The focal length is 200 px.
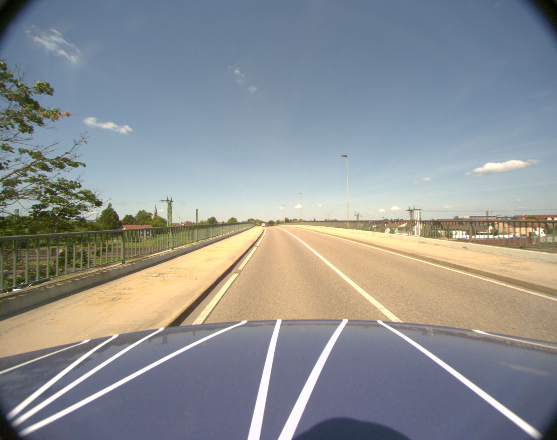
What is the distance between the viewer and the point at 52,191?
17.5 feet

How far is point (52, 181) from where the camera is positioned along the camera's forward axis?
21.7ft

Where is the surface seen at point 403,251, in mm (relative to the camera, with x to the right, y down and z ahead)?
(5309, 1270, 8353)

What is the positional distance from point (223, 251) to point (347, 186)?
1658 cm

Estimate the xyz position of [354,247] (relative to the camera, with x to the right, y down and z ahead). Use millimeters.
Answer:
(4253, 1403, 11037)

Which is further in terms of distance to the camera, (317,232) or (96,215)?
(317,232)

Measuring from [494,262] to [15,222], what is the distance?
45.2ft

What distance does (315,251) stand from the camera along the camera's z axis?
10067 millimetres

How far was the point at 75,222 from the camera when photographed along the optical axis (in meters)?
6.44

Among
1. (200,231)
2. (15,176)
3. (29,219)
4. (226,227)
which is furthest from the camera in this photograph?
(226,227)

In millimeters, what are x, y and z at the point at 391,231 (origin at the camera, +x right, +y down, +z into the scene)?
(7611, 635, 13347)

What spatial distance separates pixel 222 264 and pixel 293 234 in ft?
50.0

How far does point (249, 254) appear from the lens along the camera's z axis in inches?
379

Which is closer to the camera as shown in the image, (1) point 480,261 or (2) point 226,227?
(1) point 480,261

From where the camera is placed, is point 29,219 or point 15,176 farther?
point 29,219

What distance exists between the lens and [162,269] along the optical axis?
619 centimetres

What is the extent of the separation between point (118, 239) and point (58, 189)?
235 centimetres

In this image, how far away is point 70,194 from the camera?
19.3 feet

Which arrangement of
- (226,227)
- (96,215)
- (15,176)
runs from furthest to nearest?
(226,227)
(96,215)
(15,176)

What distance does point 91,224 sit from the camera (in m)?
7.58

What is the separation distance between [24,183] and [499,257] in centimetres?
1409

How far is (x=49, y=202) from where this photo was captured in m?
5.95

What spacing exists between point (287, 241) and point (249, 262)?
734 cm
